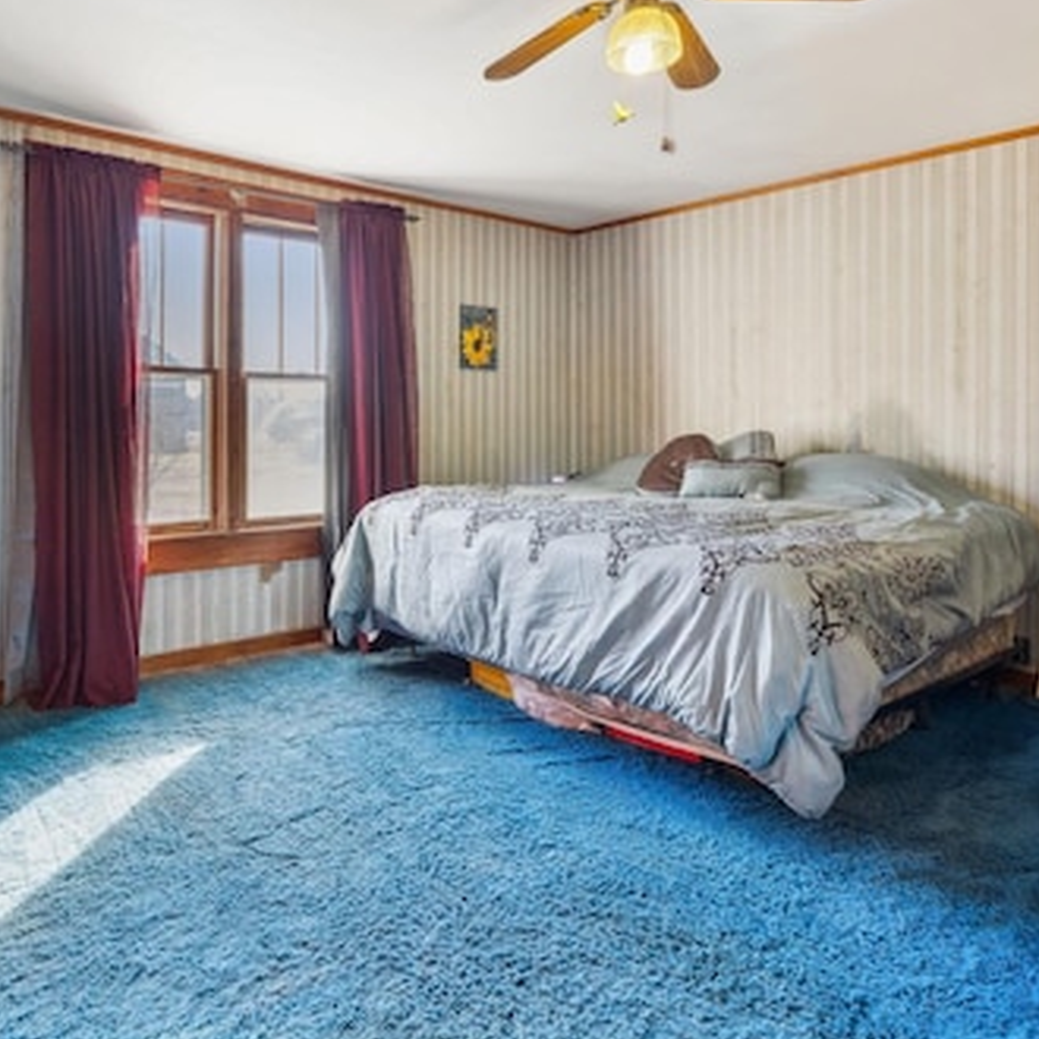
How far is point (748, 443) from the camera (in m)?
4.469
